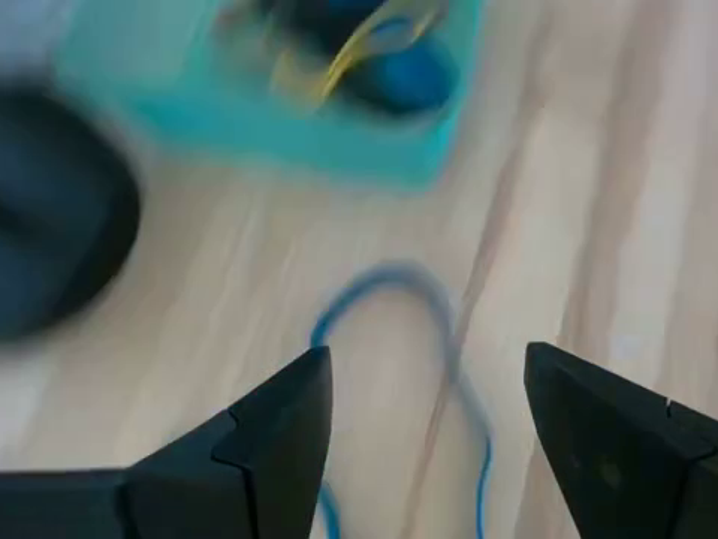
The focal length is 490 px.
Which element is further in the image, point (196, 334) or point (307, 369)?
point (196, 334)

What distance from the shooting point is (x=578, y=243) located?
236 mm

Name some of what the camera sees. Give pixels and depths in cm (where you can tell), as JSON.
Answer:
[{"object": "blue rubber band", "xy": [415, 360]}, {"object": "bin", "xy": [272, 96], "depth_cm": 27.5}]

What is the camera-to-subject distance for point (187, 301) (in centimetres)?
24.8

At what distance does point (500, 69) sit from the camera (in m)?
0.265

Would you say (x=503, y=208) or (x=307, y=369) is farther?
(x=503, y=208)

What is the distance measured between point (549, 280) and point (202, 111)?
208mm

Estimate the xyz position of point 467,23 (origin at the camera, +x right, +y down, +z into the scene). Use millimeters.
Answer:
(62, -141, 274)

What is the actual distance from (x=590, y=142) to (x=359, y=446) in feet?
0.633

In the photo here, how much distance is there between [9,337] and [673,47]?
14.61 inches

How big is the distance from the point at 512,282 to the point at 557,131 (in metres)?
0.087

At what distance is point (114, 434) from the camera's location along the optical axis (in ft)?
0.769

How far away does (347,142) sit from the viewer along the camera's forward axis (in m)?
0.262

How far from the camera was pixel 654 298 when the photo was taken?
0.738ft

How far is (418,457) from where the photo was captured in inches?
8.57

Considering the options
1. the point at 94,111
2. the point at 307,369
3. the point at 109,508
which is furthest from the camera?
the point at 94,111

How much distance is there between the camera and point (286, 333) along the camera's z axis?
239mm

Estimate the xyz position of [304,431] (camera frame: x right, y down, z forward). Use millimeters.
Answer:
(-9, 27, 80)
